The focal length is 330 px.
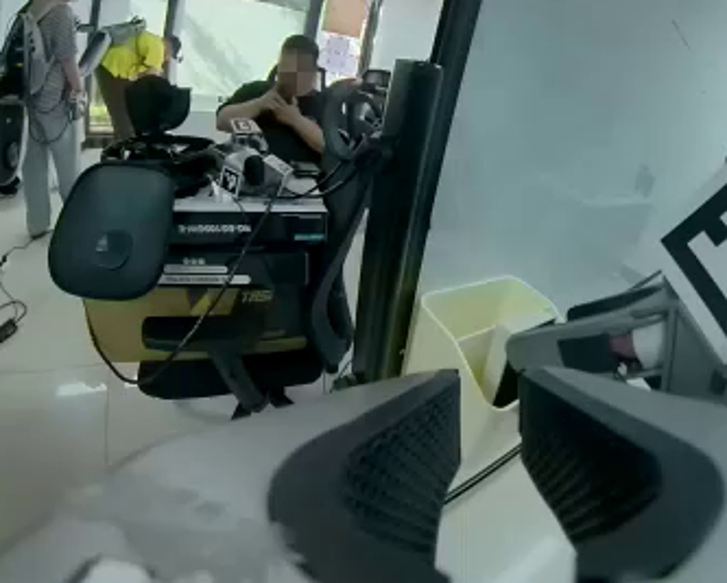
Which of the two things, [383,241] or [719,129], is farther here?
[719,129]

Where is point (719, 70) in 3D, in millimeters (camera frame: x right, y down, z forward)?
(676, -396, 292)

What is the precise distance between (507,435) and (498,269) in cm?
14.9

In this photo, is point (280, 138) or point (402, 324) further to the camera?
point (280, 138)

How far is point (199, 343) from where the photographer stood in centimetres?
68.6

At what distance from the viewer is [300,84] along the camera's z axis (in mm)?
1318

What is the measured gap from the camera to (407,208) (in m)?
0.20

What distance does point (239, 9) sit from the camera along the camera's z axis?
2.46 metres

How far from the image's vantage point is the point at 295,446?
0.242ft

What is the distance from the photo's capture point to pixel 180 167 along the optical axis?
689 mm

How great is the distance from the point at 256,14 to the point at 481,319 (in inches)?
143.53

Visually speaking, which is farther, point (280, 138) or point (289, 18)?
point (289, 18)

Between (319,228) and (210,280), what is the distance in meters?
0.26

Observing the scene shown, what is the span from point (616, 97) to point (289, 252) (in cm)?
69.1

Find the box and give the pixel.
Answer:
(477, 330)

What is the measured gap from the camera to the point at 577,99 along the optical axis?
0.21 metres

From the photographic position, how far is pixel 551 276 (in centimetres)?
35.3

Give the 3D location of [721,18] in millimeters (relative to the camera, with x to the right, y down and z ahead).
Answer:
(601, -447, 210)
